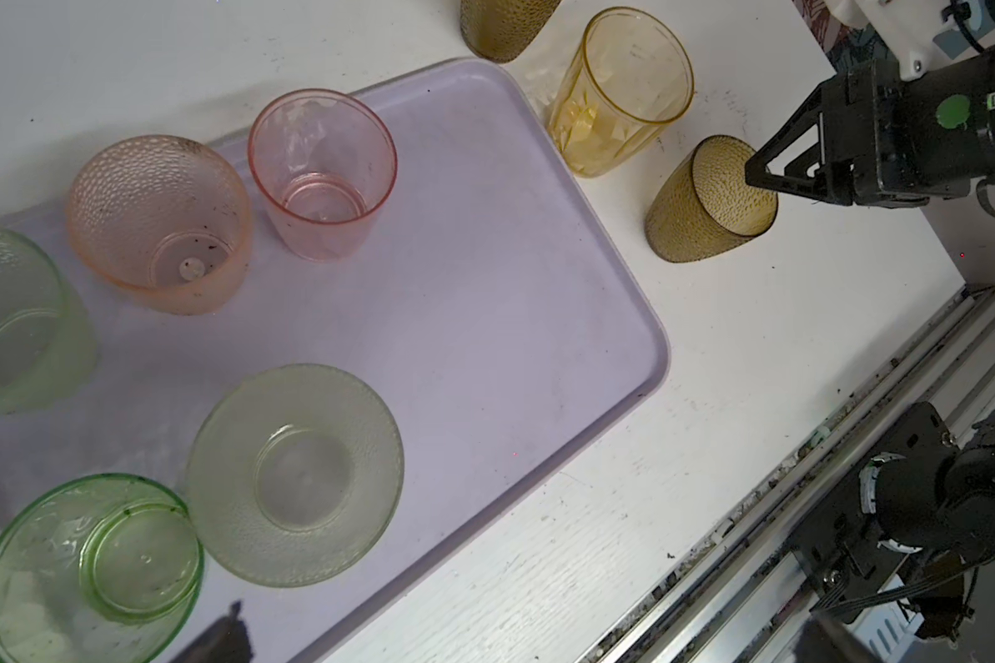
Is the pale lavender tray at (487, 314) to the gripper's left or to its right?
Left
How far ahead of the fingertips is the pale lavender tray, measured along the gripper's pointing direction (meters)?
0.285m
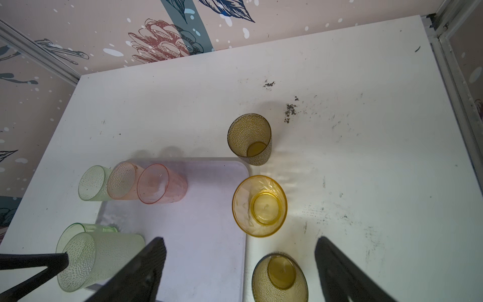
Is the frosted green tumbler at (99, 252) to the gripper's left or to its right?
Left
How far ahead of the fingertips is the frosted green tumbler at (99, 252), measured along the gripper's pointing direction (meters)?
0.114m
